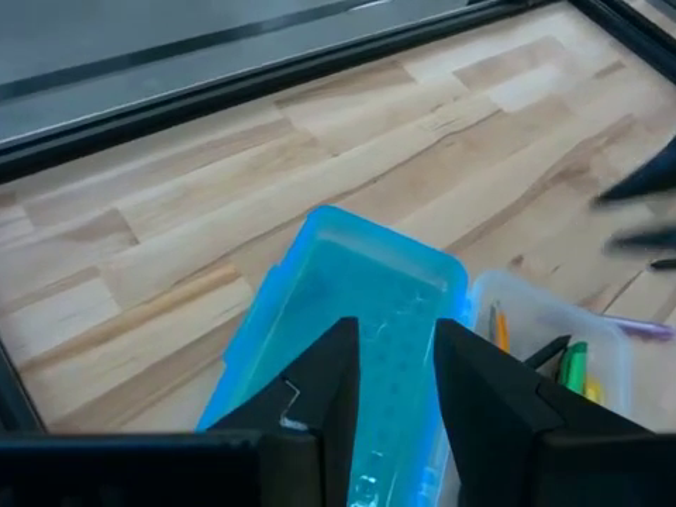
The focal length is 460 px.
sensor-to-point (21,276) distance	33.6cm
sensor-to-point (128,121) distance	41.6cm
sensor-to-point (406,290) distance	37.5cm
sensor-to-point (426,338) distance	35.4cm
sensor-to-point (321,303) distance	36.2cm
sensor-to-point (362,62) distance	54.7cm
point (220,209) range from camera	38.6cm
